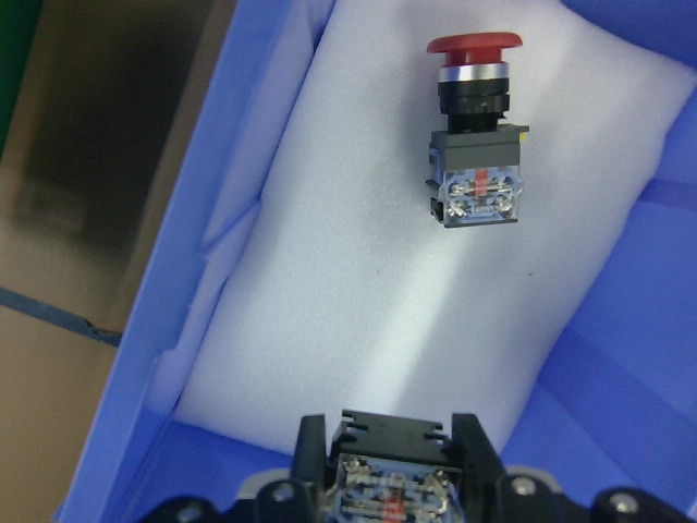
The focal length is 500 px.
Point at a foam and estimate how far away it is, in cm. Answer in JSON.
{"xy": [356, 305], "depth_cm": 26.8}
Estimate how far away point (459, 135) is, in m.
0.218
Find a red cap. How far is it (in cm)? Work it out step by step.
Position in the image: (475, 48)
Endpoints: (431, 52), (520, 44)
Apparent size = √((520 - 431)² + (52 - 44)²) = 89 px
Actual size ≈ 3.7 cm
Distance = focal length × actual size / apparent size = 500 × 3.7 / 89 = 20.8 cm
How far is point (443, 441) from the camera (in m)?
0.150
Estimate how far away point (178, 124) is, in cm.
25.2
